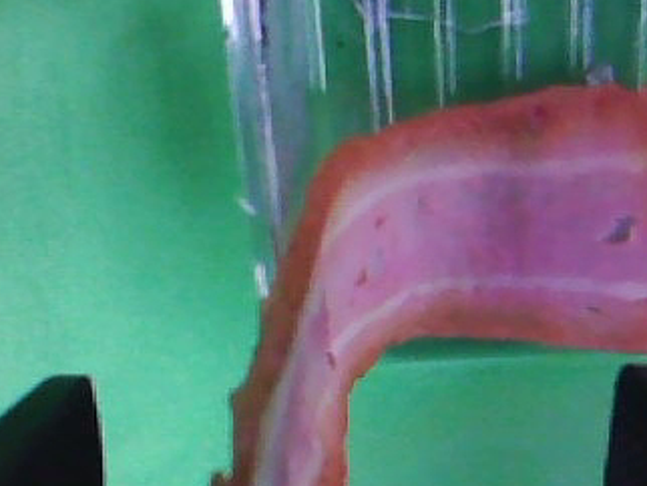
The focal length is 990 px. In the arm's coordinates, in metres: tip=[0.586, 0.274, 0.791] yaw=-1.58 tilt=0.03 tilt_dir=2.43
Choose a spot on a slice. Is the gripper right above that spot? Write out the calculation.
Slice: at (543, 215)
Spot straight below the gripper: (350, 311)
Offset right in the image: about 0.032 m
Offset up in the image: about 0.008 m
Image right, in the arm's axes = (cos(yaw), sin(yaw)) = (cos(-1.58), sin(-1.58)) = (-0.009, -1.000)
Image up, in the arm's axes = (-sin(yaw), cos(yaw)) = (1.000, -0.009)
Move = offset right * image right + offset up * image up = 0.032 * (-0.009, -1.000) + 0.008 * (1.000, -0.009) = (0.008, -0.032) m
Target = tip + move = (0.586, 0.274) + (0.008, -0.032) = (0.594, 0.242) m
Length of the move = sqrt(0.008^2 + (-0.032)^2) = 0.033 m
Lined up (within 0.02 m)? 0.033 >= 0.02, so no
